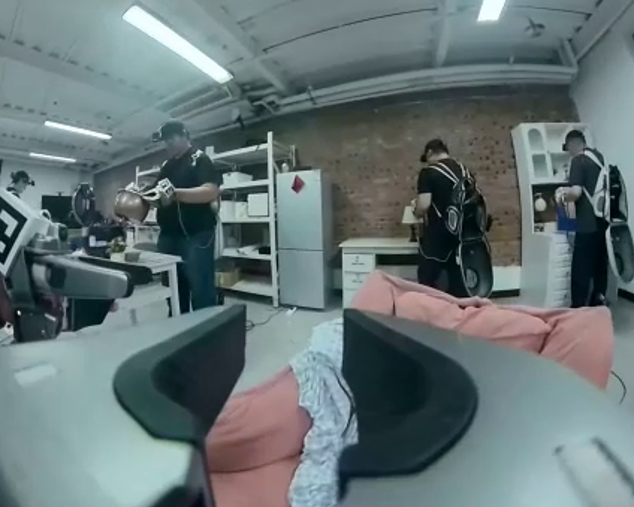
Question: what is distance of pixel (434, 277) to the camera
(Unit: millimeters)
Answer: Around 1594 mm.

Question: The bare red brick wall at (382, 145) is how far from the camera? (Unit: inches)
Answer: About 94.9 in from the camera.

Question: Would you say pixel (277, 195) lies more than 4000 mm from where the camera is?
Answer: no

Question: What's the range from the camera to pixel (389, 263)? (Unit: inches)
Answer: Maybe 96.9 in.

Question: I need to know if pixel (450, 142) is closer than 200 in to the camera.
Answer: yes

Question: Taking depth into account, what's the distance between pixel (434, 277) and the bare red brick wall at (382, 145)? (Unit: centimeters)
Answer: Roughly 165.2 cm in a straight line.

